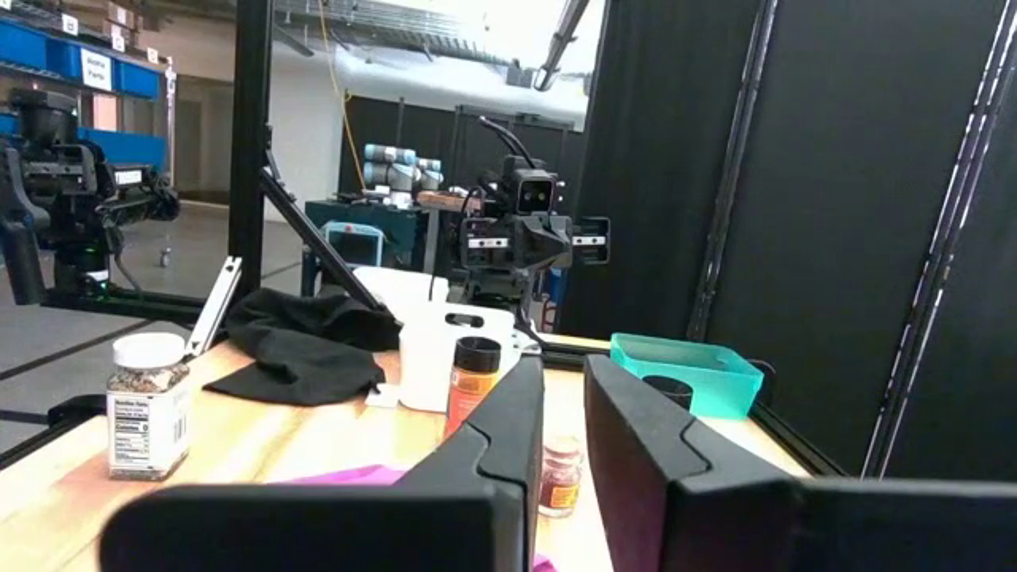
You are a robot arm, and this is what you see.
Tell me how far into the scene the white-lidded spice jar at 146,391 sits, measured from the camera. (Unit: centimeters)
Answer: roughly 37.8 cm
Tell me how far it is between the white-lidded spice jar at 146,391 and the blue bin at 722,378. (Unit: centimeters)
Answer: roughly 61.0 cm
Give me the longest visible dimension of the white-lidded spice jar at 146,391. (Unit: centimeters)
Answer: roughly 11.1 cm
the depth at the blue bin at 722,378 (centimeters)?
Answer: roughly 65.8 cm
